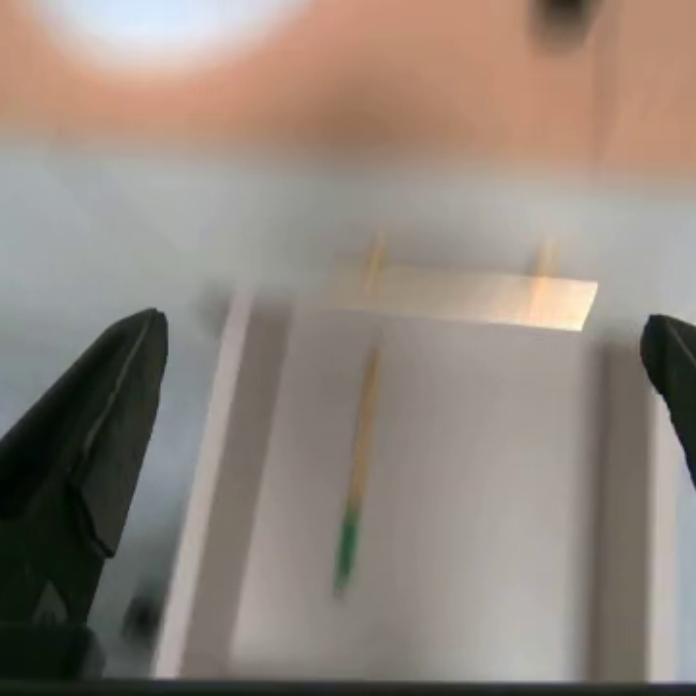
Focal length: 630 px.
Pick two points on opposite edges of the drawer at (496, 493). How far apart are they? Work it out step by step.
Actual size ≈ 34.9 cm
Endpoints: (194, 483), (673, 499)
Apparent size = √((673 - 194)² + (499 - 483)²) = 479 px
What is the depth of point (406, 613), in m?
0.574
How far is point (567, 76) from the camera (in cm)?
24.3
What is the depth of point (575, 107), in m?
0.239
